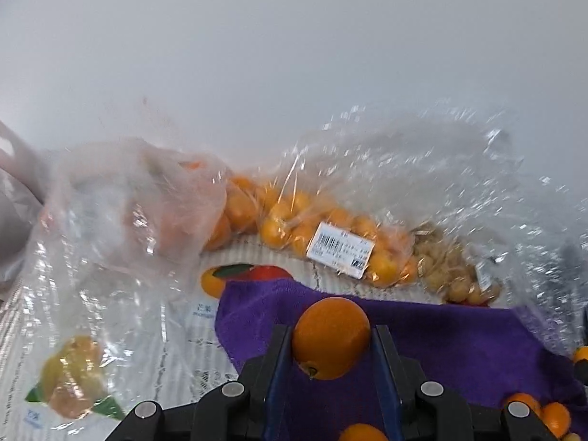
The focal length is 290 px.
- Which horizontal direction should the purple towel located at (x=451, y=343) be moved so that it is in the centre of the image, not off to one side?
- left
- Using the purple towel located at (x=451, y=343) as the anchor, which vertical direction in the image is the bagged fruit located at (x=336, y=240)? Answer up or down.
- up
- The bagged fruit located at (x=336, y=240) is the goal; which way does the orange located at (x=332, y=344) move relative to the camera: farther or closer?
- farther
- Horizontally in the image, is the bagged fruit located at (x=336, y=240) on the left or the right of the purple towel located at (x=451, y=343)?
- left
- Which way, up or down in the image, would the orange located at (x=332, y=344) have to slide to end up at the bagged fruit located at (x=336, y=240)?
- up
